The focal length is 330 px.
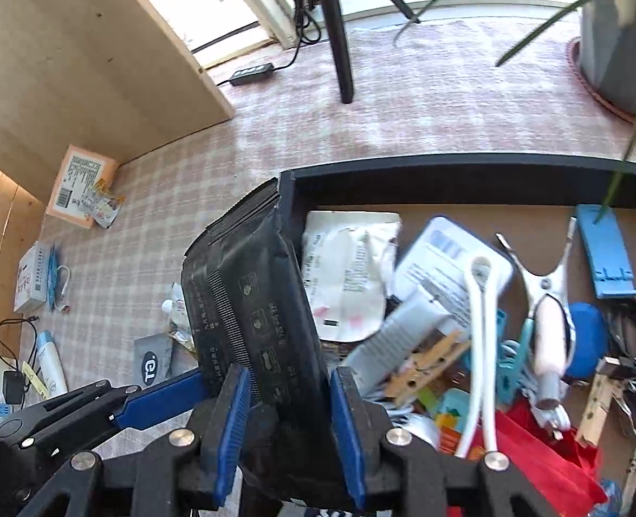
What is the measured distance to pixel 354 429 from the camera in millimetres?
80

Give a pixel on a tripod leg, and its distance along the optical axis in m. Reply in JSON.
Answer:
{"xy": [336, 25], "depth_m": 0.247}

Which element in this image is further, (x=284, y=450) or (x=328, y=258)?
(x=328, y=258)

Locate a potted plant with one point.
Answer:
(628,41)

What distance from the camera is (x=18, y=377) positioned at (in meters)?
0.435

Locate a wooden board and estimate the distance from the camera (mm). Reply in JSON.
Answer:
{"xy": [70, 52], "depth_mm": 254}

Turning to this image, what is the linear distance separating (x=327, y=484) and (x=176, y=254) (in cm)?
29.0

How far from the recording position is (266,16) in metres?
0.324

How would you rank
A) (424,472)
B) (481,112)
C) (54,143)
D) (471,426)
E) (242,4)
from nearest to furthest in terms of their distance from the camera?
(424,472)
(471,426)
(481,112)
(242,4)
(54,143)

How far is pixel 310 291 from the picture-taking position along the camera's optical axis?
0.727 ft

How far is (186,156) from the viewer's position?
381mm

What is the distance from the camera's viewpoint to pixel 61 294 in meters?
0.431

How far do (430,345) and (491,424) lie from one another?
62 millimetres

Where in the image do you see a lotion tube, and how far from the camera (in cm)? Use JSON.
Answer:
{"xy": [51, 361], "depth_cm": 37.0}

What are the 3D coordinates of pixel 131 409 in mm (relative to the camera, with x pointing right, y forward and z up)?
(-86, 126, -69)

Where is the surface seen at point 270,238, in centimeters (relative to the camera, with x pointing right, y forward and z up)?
(-1.8, 12.4, 0.7)

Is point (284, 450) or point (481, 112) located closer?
point (284, 450)

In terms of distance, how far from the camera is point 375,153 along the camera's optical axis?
0.275m

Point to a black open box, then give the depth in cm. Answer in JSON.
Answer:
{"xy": [477, 166], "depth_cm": 19.6}

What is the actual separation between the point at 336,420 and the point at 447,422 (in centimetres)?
12.0

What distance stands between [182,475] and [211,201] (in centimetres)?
30.9

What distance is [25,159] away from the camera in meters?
0.416
